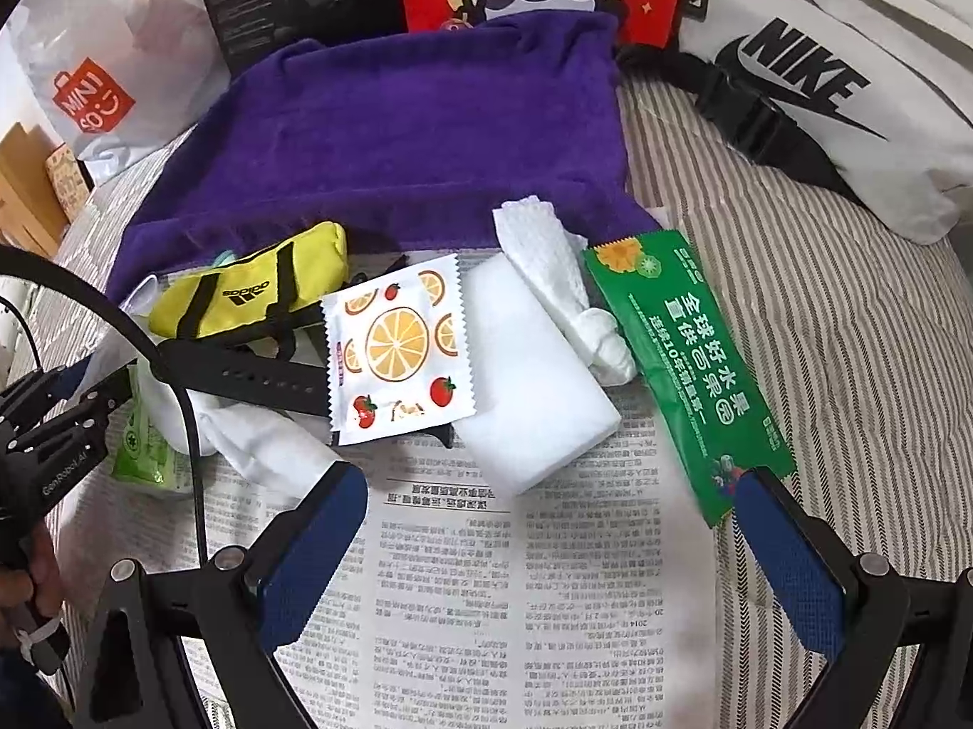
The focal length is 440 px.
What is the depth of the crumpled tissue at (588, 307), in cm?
18.8
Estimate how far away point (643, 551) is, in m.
0.151
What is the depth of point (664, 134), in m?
0.278
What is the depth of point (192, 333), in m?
0.141
